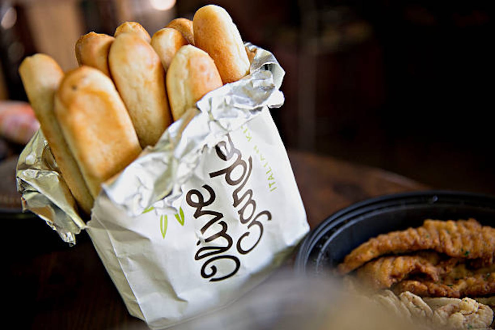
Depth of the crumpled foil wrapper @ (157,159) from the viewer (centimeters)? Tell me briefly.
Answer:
Maybe 45.7 cm.
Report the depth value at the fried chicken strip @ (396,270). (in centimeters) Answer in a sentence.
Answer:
The fried chicken strip @ (396,270) sits about 55.0 cm away.
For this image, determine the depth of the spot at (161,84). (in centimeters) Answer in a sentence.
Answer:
That's 48.7 cm.
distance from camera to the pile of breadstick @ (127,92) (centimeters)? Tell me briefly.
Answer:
About 47.9 cm.
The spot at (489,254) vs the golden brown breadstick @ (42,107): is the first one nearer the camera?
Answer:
No
